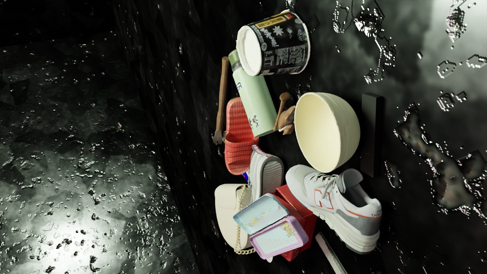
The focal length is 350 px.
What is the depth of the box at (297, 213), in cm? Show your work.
Opposite edges: (283, 185), (292, 260)
Actual size across the view ≈ 20.0 cm
Apparent size = √((292 - 283)² + (260 - 185)²) = 76 px
Distance = focal length · actual size / apparent size = 350 · 20.0 / 76 = 92.1 cm
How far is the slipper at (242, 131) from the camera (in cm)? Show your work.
Opposite edges: (239, 97), (239, 174)
Actual size across the view ≈ 23.1 cm
Apparent size = 174 - 97 = 77 px
Distance = focal length · actual size / apparent size = 350 · 23.1 / 77 = 105.0 cm
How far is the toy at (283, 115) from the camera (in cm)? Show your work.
Opposite edges: (290, 95), (282, 134)
Actual size across the view ≈ 9.3 cm
Apparent size = √((290 - 282)² + (134 - 95)²) = 40 px
Distance = focal length · actual size / apparent size = 350 · 9.3 / 40 = 81.4 cm
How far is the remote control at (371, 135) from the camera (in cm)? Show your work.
Opposite edges: (373, 93), (371, 177)
Actual size across the view ≈ 14.6 cm
Apparent size = √((373 - 371)² + (177 - 93)²) = 84 px
Distance = focal length · actual size / apparent size = 350 · 14.6 / 84 = 60.8 cm
